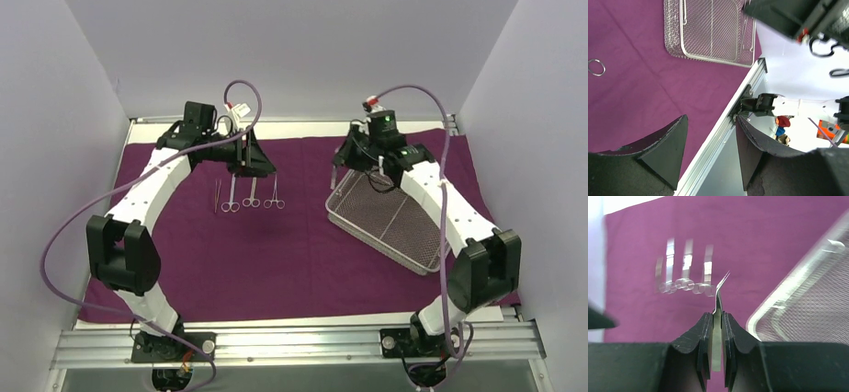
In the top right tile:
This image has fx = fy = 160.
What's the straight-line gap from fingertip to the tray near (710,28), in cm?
I'd put it at 40.5cm.
